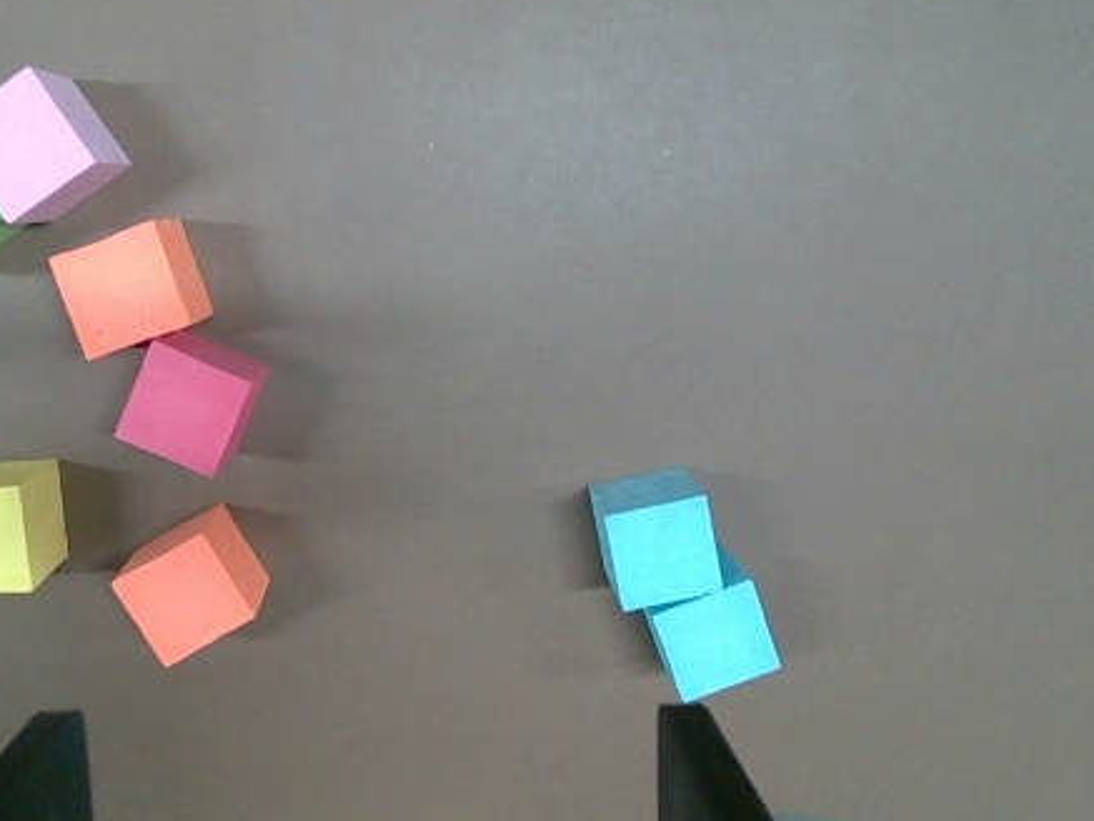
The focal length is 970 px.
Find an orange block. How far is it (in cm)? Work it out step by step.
Pixel: (128, 286)
Edge pixels: (113, 236), (150, 340)
Size in pixels = sqrt((150 - 113)**2 + (340 - 236)**2) = 110 px
Physical size ~ 5.8 cm
Depth = focal length * physical size / size in pixels = 970 * 5.8 / 110 = 51.1 cm
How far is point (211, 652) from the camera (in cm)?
61.7
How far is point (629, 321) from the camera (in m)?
0.582
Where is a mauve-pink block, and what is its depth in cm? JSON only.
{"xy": [36, 143], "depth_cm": 50.5}
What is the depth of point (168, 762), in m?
0.629
